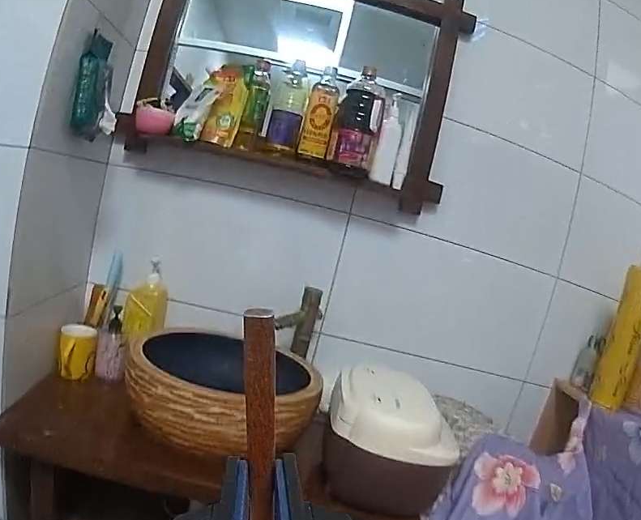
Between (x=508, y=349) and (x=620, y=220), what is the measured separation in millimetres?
517

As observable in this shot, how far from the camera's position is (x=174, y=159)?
1.136 m

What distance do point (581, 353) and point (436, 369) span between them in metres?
0.448

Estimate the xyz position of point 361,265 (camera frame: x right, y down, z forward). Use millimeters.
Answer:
(100, 12, 1204)

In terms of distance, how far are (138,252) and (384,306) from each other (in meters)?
0.613

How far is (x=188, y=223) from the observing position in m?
1.153

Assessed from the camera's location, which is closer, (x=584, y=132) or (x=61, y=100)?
(x=61, y=100)

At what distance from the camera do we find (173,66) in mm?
1120

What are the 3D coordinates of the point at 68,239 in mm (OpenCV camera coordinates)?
(-538, -60, 979)

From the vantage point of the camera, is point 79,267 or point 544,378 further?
point 544,378

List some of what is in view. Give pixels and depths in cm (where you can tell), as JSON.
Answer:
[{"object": "wall shelf", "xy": [284, 155], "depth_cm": 107.7}, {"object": "rice cooker", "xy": [386, 439], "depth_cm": 73.0}, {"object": "chopstick", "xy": [258, 416]}, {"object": "woven basin", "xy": [224, 391]}]

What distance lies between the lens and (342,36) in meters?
1.149

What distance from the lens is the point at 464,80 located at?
1177 millimetres

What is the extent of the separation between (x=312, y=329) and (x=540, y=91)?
34.58 inches

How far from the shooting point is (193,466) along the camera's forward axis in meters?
0.772

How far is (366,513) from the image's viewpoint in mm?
761

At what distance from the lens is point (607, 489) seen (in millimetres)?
909
